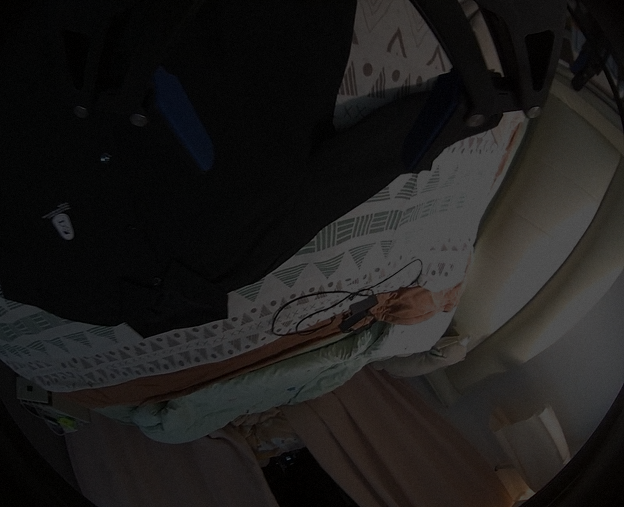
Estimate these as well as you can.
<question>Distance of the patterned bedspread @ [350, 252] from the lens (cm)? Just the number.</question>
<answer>47.5</answer>
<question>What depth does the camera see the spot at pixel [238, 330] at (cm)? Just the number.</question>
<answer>48.6</answer>
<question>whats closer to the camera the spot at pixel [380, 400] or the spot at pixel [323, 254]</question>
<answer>spot at pixel [323, 254]</answer>
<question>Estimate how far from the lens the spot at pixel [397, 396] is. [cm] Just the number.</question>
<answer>116.3</answer>
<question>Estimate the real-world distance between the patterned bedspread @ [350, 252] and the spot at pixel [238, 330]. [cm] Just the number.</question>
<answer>29.5</answer>
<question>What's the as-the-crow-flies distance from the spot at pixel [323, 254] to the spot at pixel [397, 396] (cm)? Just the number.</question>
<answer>130.0</answer>
